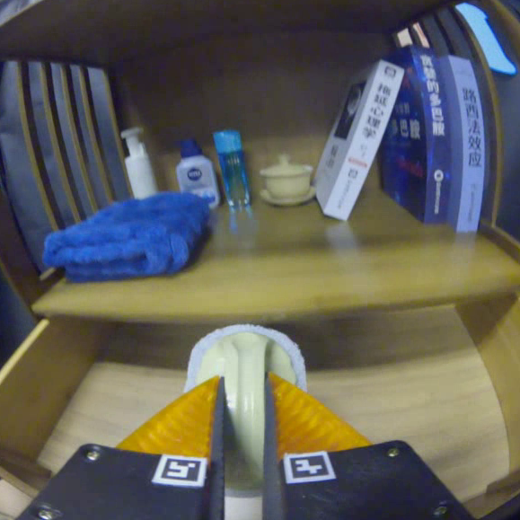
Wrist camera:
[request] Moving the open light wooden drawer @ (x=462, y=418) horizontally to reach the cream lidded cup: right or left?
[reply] left
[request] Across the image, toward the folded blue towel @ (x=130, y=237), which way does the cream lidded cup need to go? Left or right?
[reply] left
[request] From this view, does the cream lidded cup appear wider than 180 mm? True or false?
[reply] false
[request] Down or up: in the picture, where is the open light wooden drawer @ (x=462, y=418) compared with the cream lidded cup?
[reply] down
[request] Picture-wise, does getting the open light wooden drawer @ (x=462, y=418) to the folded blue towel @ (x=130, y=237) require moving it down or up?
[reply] up
